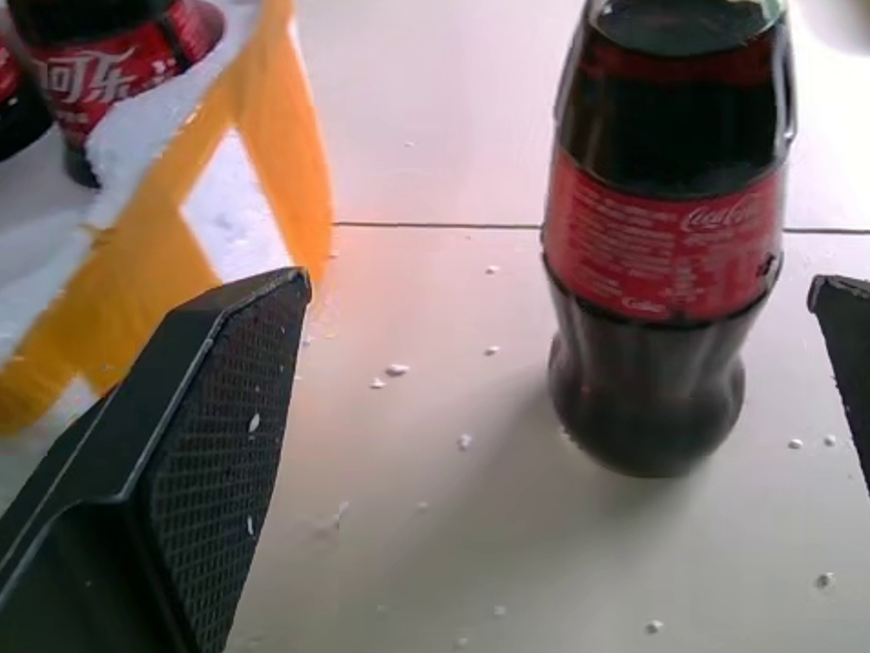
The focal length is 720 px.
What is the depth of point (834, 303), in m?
0.096
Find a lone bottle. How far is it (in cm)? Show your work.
Pixel: (670, 179)
Edge pixels: (555, 128), (788, 153)
Apparent size = √((788 - 555)² + (153 - 128)²) = 234 px
True size ≈ 4.6 cm
Distance = focal length × true size / apparent size = 720 × 4.6 / 234 = 14.2 cm
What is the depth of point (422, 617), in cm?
18.9
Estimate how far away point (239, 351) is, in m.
0.077
